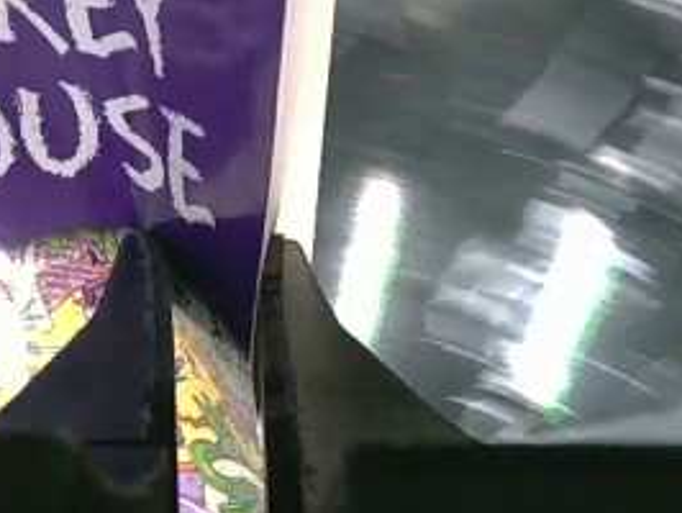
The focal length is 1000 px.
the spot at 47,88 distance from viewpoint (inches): 4.8
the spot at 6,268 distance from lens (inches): 5.4
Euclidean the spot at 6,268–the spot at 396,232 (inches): 4.3
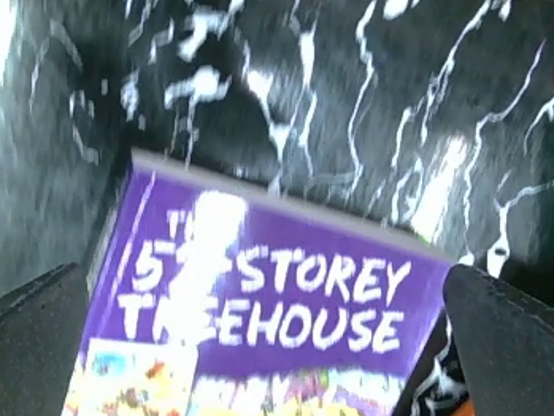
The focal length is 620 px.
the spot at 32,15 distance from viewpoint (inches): 7.9
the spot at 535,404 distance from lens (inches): 4.0
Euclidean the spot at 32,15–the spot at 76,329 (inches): 4.5
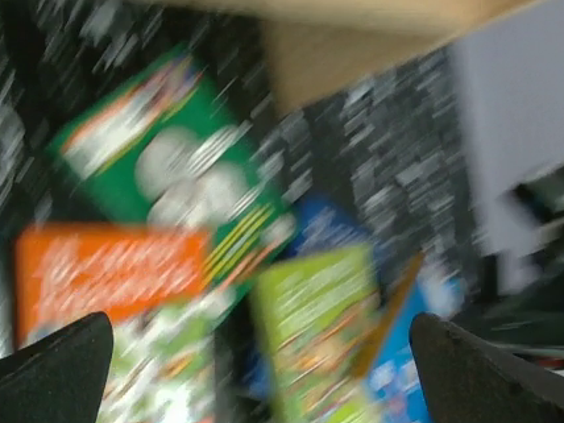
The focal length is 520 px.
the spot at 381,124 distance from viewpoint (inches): 25.3
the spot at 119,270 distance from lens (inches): 14.1
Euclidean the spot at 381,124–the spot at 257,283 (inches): 11.8
